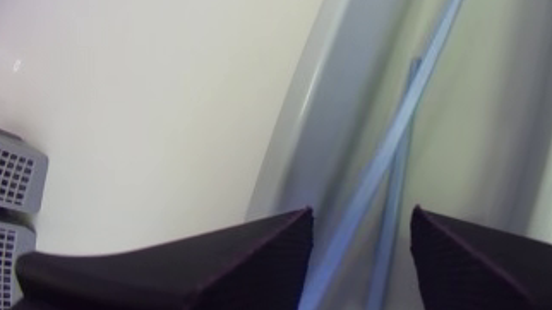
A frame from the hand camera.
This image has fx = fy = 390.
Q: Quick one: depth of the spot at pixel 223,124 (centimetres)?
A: 20.2
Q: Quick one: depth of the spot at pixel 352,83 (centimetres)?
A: 14.0
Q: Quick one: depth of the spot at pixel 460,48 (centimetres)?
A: 14.8
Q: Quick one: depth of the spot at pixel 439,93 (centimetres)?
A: 14.9
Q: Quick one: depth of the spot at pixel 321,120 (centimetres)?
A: 13.0
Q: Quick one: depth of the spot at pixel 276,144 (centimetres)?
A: 12.7
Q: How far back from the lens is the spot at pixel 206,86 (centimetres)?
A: 21.5
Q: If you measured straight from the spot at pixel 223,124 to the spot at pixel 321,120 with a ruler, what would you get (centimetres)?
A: 8.4
